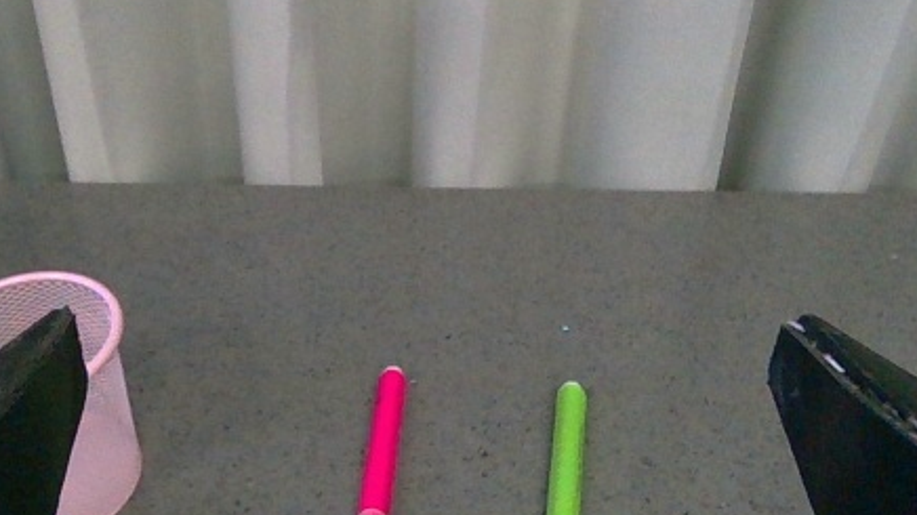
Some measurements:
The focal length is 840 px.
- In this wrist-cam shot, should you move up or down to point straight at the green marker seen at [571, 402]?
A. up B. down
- B.
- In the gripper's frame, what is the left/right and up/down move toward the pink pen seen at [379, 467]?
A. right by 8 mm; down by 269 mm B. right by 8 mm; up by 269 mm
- A.
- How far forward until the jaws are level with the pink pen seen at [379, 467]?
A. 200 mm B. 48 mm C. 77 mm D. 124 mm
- A.
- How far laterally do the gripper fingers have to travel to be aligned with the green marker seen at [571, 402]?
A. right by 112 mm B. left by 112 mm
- A.
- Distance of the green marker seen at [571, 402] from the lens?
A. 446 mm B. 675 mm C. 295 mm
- A.
